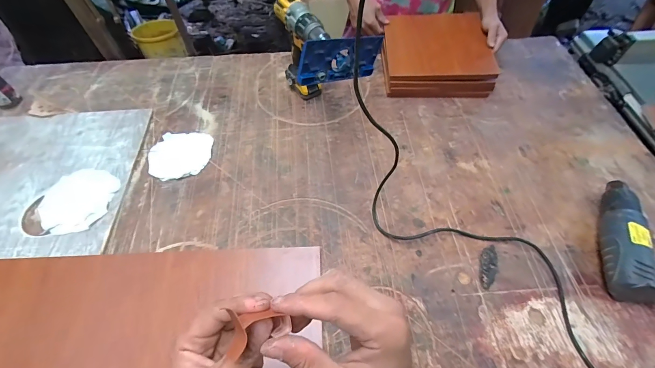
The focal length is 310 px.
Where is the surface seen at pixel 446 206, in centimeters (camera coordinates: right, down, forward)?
(26.7, 5.0, 69.5)

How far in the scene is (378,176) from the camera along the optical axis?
0.738 m

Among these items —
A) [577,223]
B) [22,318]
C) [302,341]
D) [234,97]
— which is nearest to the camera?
[302,341]

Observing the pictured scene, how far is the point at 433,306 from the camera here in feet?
1.900

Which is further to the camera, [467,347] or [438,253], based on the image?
[438,253]

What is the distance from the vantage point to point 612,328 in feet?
1.803

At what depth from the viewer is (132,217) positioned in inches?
26.87

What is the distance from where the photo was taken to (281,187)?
728 mm

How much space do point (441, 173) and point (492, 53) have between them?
0.388m

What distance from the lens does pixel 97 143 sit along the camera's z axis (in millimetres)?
786

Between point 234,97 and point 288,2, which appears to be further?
point 234,97

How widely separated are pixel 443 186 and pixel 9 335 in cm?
86.5

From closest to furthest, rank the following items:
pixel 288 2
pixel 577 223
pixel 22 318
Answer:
1. pixel 22 318
2. pixel 577 223
3. pixel 288 2

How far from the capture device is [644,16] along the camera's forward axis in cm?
181.3

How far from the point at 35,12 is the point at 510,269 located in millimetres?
2538

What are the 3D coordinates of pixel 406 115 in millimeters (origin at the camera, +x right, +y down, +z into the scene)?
(216, -187, 845)

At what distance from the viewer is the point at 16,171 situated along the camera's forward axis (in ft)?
2.418

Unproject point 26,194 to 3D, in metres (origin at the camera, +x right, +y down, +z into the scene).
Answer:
(-0.689, 0.024, 0.709)

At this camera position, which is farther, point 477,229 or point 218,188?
point 218,188

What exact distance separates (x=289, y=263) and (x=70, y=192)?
1.764ft

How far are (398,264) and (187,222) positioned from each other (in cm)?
46.1

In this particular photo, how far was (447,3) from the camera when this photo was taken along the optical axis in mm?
995

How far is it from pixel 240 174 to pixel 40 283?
0.421 meters
